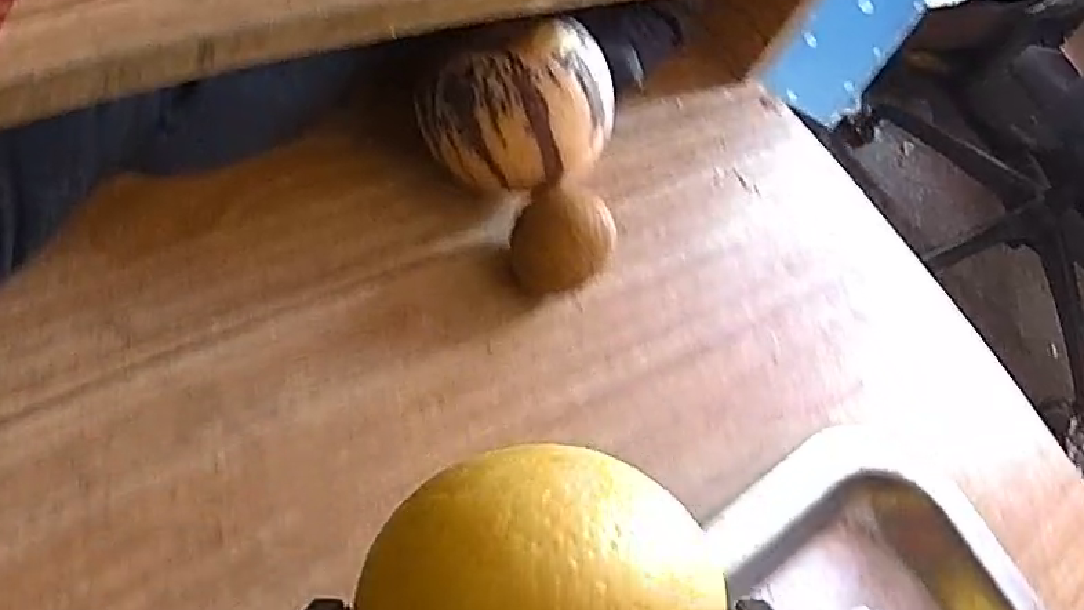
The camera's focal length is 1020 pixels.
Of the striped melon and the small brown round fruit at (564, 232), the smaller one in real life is the small brown round fruit.
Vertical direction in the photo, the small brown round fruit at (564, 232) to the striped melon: up.
